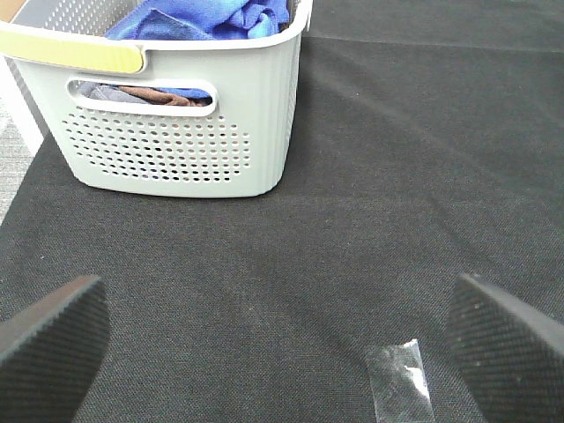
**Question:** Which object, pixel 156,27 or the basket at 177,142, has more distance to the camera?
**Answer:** pixel 156,27

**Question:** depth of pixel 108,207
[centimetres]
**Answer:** 45.5 cm

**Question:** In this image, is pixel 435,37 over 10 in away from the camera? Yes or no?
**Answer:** yes

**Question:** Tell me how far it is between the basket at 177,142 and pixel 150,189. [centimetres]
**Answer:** 8.2 cm

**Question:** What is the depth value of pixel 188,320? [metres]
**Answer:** 0.376 m

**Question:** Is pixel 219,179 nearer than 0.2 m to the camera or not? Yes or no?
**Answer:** no

